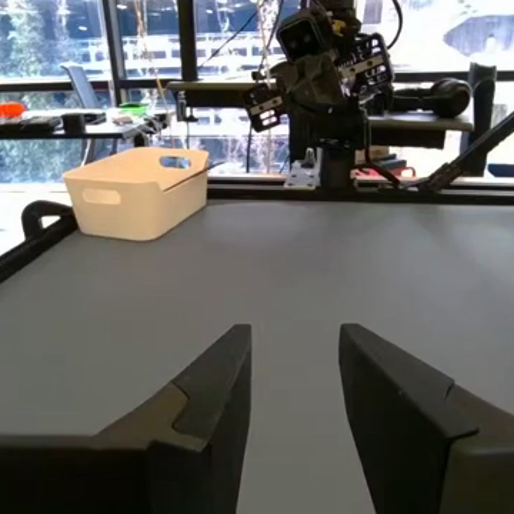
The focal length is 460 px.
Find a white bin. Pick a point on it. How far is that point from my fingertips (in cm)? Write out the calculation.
Where the fingertips would meet: pixel (294, 342), depth ≈ 11.0 cm
White bin: pixel (136, 189), depth ≈ 56.3 cm
Ahead = object depth − fingertip depth = 56.3 − 11.0 = 45.3 cm
Right of the fingertips ≈ -15.0 cm
Down from the fingertips ≈ -10.7 cm
Total distance = √(ahead² + right² + down²) = √(45.3² + (-15.0)² + (-10.7)²) = 48.9 cm
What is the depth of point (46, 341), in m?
0.395
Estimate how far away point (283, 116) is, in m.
0.587
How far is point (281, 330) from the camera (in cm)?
40.2
